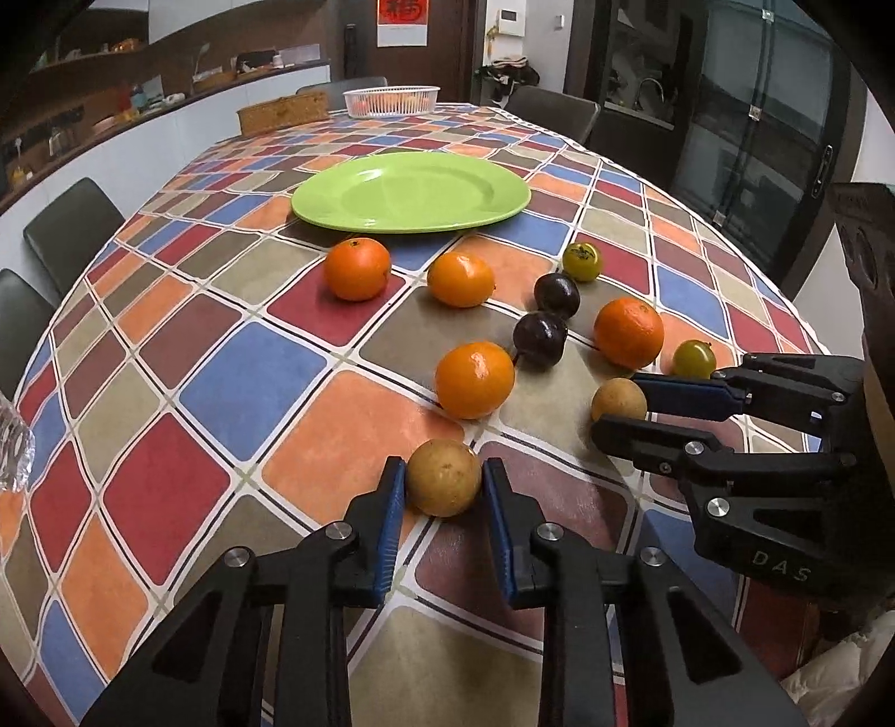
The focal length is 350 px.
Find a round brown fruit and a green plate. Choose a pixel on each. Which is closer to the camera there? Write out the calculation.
Round brown fruit: at (442, 480), depth ≈ 10.5 cm
Green plate: at (402, 190), depth ≈ 29.6 cm
Comparison: 10.5 < 29.6
Closer to the camera: round brown fruit
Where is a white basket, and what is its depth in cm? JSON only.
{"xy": [384, 102], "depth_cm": 64.6}
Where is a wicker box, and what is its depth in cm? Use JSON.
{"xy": [309, 107], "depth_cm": 65.6}
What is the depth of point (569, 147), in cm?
52.7
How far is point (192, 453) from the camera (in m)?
0.13
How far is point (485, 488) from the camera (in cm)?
11.2
